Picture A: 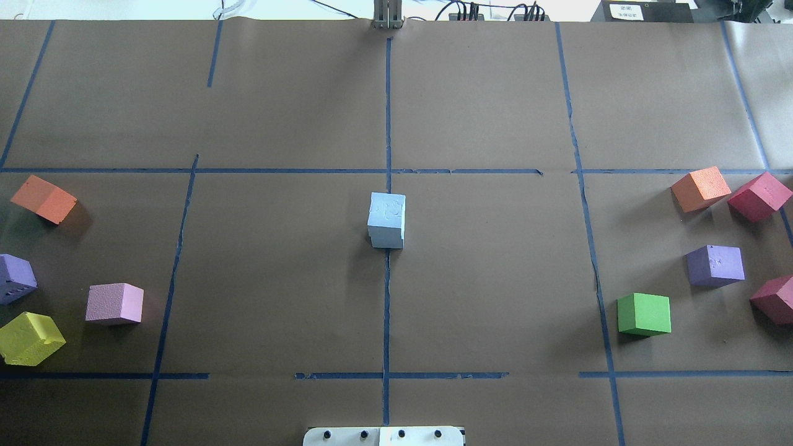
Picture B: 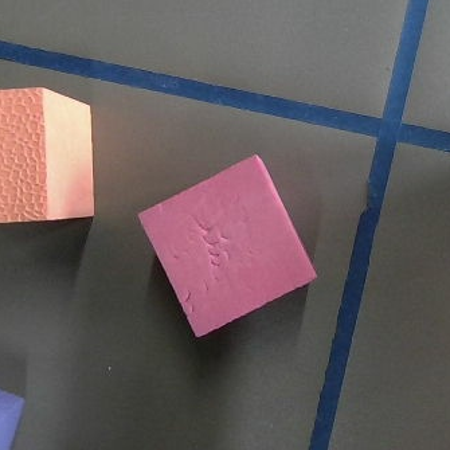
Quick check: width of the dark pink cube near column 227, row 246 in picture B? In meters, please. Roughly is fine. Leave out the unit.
0.06
